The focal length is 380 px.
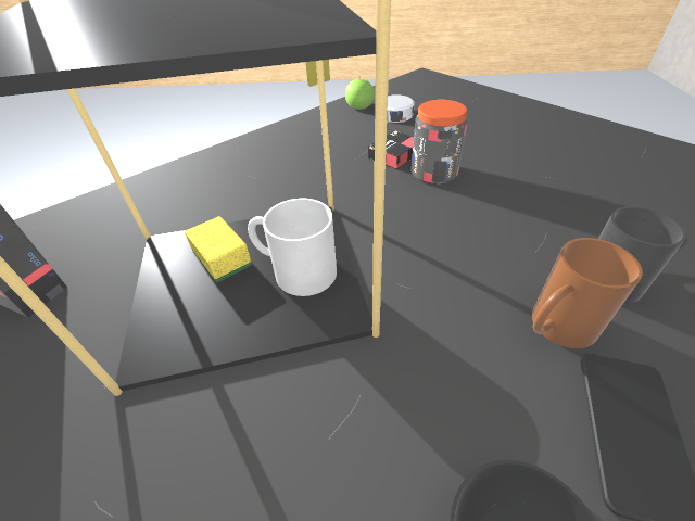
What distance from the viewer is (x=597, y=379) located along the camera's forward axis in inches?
15.81

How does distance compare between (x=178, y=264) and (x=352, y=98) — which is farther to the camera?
(x=352, y=98)

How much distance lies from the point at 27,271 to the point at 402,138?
2.121 feet

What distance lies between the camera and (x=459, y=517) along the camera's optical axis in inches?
11.99

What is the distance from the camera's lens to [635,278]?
15.04 inches

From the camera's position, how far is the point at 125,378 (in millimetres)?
421

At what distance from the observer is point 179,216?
652 mm

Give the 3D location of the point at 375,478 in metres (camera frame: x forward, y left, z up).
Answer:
(0.349, -0.025, -0.199)

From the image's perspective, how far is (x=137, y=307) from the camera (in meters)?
0.495

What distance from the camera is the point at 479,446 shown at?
1.198 feet

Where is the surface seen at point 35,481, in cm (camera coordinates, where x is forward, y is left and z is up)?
(35.8, 29.3, -20.7)

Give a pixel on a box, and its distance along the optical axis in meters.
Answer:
(395, 150), 0.736 meters

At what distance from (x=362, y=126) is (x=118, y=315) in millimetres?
633

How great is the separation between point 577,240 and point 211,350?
43.0 cm

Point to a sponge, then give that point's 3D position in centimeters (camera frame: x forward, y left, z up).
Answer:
(218, 249), at (51.0, 17.2, 1.5)

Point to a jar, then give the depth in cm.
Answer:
(439, 140), 63.2 cm

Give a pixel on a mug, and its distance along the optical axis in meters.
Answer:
(299, 257), 0.451 meters

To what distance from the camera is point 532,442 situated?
366 millimetres

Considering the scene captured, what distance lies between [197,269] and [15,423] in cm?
25.1

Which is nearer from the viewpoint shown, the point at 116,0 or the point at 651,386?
the point at 116,0

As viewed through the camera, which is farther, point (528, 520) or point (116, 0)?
point (116, 0)
